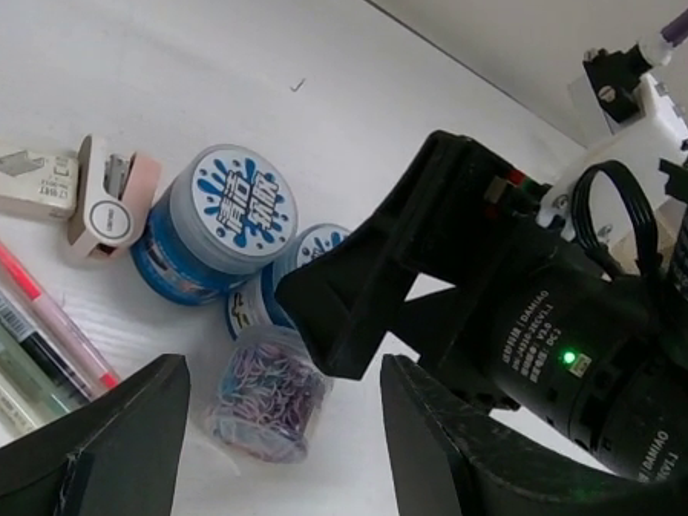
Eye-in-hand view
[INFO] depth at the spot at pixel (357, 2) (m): 0.563
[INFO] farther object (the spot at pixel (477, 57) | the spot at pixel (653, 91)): spot at pixel (477, 57)
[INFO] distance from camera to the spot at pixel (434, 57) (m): 0.618
